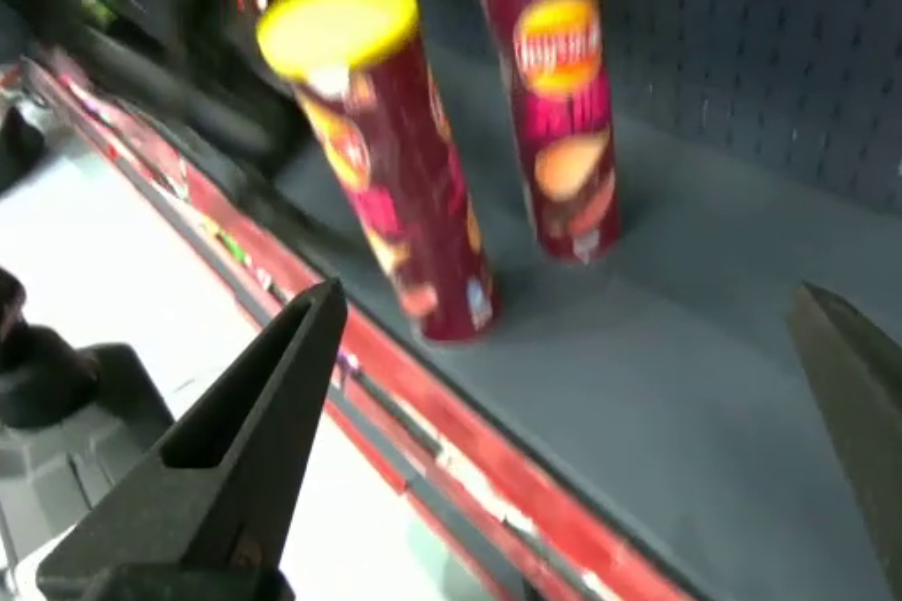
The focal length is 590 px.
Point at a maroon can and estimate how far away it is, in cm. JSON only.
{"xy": [546, 29], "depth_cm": 27.5}
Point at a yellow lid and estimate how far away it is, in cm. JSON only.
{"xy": [318, 34], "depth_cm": 23.0}
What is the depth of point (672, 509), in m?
0.298
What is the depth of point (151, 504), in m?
0.072
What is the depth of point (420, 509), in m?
1.212
